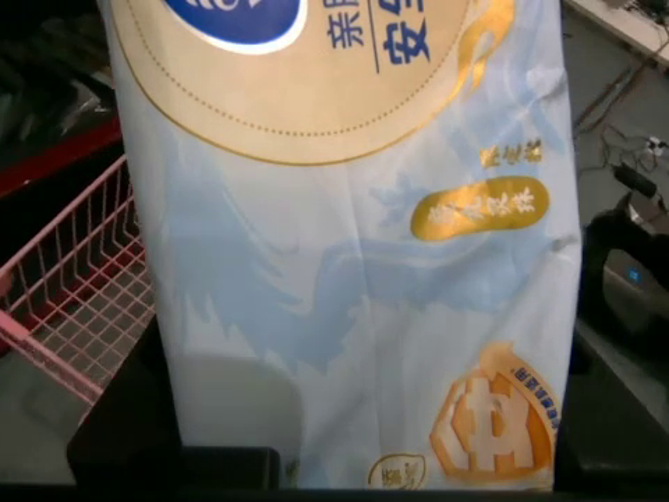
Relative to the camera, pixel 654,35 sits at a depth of 145.5 cm.
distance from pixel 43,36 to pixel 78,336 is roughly 69.5 cm
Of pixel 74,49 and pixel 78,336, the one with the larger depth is pixel 78,336.
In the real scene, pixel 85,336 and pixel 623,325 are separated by 166.6 cm, point to point.
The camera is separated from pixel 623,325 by 160.6 cm.
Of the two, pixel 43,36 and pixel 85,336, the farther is pixel 85,336.
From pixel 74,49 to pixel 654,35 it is 160.5 cm.
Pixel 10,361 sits 105.9 cm from the camera.
